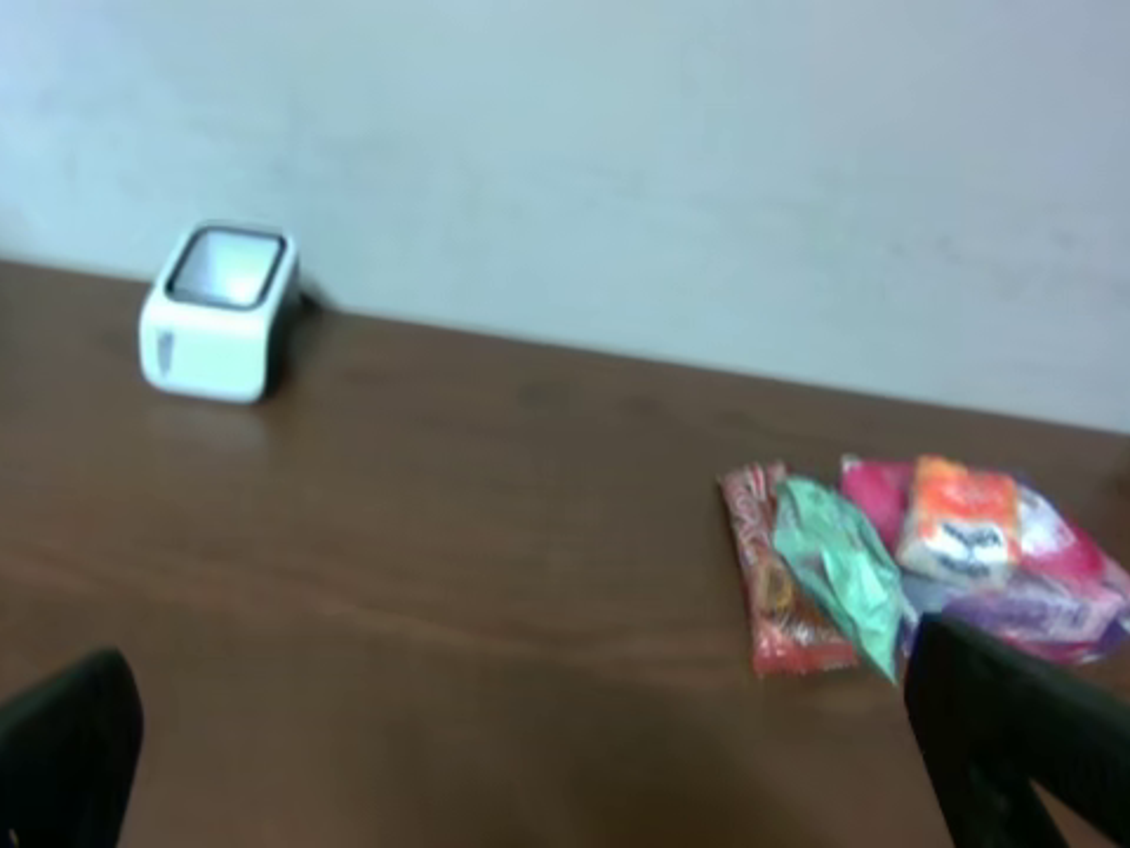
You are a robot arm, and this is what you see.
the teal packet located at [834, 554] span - 4.2 inches
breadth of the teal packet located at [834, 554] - 1.9 inches
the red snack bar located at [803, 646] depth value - 15.7 inches
